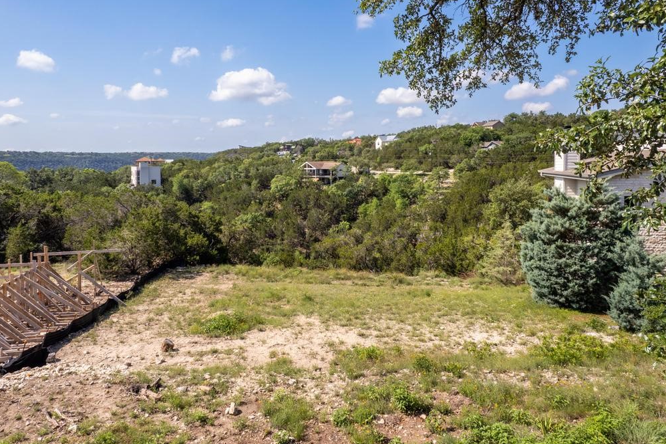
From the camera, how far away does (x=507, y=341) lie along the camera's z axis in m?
9.34

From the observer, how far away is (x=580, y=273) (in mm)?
11231

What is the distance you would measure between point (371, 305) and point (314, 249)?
14545 mm

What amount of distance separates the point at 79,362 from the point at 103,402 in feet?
7.90

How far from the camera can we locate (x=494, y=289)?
1536cm

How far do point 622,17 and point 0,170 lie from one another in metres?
69.3

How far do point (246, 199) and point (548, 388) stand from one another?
43641 millimetres

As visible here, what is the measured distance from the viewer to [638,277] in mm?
9838

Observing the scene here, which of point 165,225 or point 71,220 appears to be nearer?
point 165,225

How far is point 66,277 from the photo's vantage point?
16239 millimetres

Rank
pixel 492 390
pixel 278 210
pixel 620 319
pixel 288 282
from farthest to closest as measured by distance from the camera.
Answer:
pixel 278 210
pixel 288 282
pixel 620 319
pixel 492 390

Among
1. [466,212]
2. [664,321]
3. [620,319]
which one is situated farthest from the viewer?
[466,212]

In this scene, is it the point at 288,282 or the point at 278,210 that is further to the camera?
the point at 278,210

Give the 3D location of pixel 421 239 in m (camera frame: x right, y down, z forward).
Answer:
(5.53, 1.12, 25.09)

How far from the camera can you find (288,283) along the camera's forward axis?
17185 millimetres

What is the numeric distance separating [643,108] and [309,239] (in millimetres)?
31073

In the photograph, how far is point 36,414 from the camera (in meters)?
6.02

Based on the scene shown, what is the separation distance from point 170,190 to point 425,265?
4892cm

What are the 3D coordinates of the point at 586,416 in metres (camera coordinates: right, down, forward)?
(3.50, 2.69, 5.53)

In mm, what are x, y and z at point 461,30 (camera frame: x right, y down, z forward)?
(1873, -2797, 5839)

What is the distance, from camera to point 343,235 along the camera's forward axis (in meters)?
27.8

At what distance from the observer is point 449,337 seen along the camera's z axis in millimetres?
9738

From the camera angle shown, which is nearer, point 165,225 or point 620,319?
point 620,319
